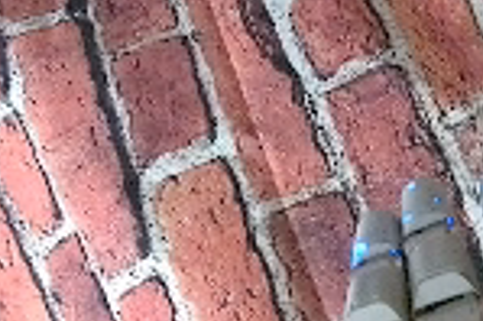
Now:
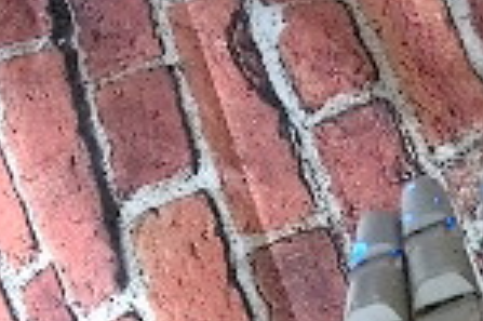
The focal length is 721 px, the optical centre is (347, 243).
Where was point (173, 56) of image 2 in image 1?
[187, 27]
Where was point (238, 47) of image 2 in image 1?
[251, 16]
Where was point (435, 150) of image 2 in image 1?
[447, 114]
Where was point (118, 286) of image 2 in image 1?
[140, 252]
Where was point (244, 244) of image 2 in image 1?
[262, 209]
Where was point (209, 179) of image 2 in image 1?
[225, 147]
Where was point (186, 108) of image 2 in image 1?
[202, 78]
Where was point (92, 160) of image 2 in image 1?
[112, 130]
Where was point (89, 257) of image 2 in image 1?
[111, 225]
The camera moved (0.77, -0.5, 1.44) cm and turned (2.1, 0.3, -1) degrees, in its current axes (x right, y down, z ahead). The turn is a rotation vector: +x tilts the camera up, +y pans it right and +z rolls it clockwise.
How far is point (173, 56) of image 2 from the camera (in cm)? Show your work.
Match in image 1: (187, 27)
Lens distortion: small, but non-square pixels can throw off triangulation
Depth ≈ 52.8 cm
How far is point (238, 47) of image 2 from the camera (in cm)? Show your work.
Match in image 1: (251, 16)
Lens distortion: small, but non-square pixels can throw off triangulation
Depth ≈ 52.4 cm
